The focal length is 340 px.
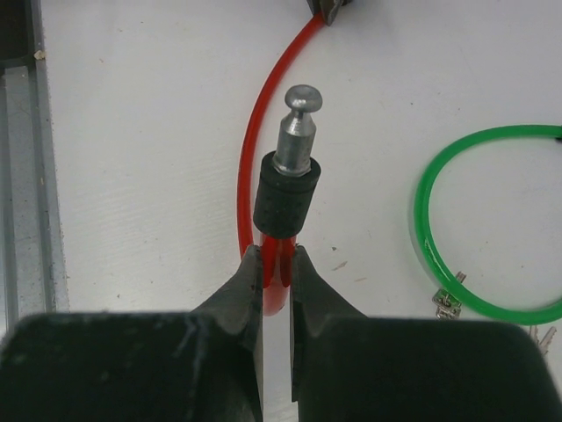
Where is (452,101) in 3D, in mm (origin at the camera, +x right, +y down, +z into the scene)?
(184, -120, 366)

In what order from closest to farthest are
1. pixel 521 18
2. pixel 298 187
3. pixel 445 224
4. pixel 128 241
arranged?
pixel 298 187 < pixel 128 241 < pixel 445 224 < pixel 521 18

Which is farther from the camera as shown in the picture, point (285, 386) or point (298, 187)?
point (285, 386)

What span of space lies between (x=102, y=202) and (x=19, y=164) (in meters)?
0.091

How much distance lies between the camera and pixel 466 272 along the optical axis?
0.312 metres

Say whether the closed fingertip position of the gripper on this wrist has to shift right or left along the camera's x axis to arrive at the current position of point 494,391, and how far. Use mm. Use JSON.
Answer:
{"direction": "right", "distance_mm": 20}

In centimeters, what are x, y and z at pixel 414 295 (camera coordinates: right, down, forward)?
(11.7, 7.3, 30.3)

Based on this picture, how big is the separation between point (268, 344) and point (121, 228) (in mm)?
163

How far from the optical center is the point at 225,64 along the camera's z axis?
360 mm

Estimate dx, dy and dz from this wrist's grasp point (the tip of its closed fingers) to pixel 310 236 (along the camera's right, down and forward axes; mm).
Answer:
(27, 3, 163)

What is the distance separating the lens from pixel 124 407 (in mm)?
29

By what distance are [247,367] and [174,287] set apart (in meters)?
0.240

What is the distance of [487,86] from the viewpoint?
0.375 meters

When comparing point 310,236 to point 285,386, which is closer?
point 285,386

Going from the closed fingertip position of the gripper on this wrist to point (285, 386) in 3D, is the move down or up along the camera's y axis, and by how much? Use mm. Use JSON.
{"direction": "down", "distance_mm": 122}

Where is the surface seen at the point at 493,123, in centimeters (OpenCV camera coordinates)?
(22.6, -9.6, 36.1)

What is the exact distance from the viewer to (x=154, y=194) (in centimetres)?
31.3

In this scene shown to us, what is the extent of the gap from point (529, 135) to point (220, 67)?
0.335 metres

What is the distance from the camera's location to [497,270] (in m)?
0.315

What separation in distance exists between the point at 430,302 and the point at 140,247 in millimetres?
261

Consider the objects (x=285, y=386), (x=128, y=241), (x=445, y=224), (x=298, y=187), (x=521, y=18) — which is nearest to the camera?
(x=298, y=187)

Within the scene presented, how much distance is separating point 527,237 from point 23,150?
489 millimetres

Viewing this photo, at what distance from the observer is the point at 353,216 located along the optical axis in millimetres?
320

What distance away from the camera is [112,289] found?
28.7 centimetres

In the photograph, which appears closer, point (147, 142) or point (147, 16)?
point (147, 142)

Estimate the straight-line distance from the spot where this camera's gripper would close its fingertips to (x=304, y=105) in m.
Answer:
0.081

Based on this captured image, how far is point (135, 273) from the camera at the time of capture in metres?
0.292
